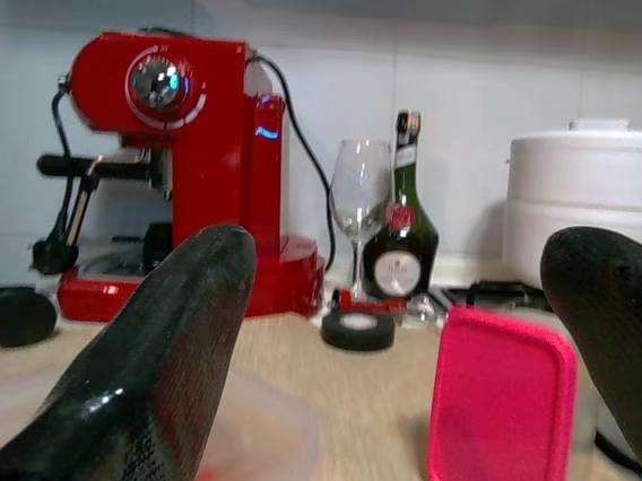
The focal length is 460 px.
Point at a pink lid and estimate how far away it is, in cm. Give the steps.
Pixel: (497, 411)
Edges: (433, 395), (575, 411)
Size in pixels = √((575 − 433)² + (411 − 395)²) = 143 px
Physical size ≈ 6.7 cm
Distance = focal length × physical size / size in pixels = 460 × 6.7 / 143 = 21.6 cm
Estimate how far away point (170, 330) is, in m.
0.061
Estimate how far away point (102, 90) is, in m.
0.444
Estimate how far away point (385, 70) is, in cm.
67.7
